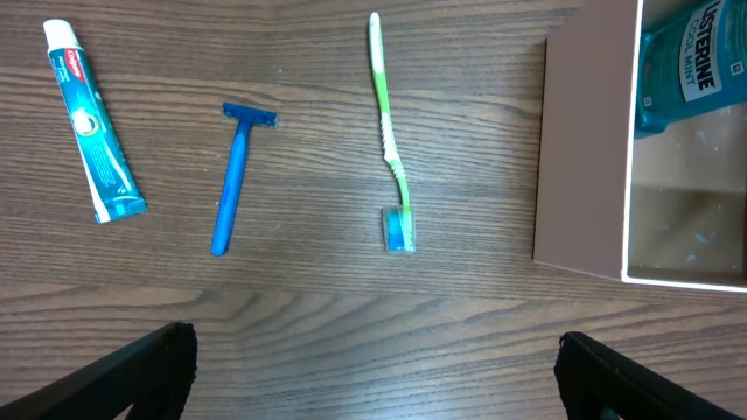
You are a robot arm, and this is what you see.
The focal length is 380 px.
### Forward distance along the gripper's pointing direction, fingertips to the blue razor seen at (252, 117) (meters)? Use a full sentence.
For the fingertips to be even with the blue razor seen at (252, 117), the arm must advance 0.211 meters.

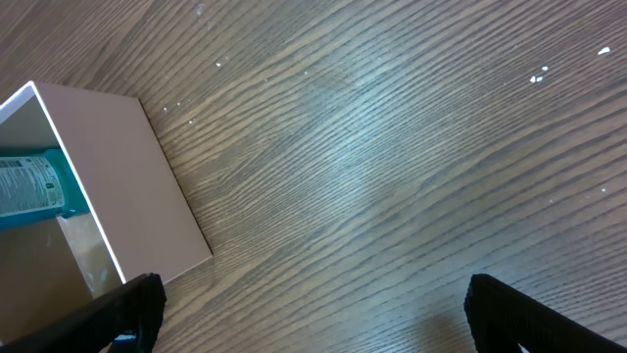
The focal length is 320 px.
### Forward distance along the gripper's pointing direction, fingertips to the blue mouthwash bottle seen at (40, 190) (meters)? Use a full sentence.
For the fingertips to be even with the blue mouthwash bottle seen at (40, 190), the arm must advance 0.197 meters.

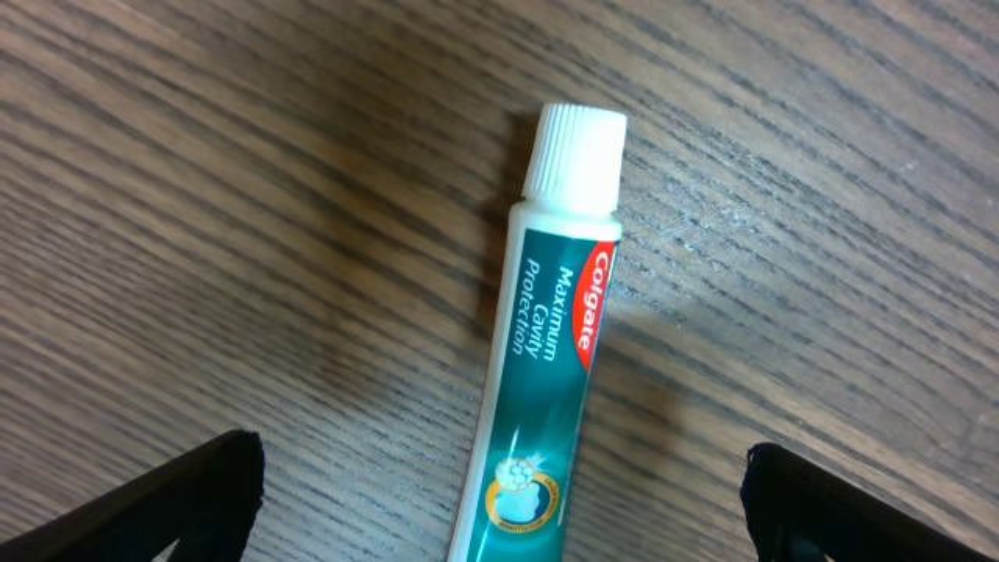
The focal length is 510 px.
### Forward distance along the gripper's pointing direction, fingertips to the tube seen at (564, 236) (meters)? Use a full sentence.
For the fingertips to be even with the tube seen at (564, 236), the arm must advance 0.013 meters.

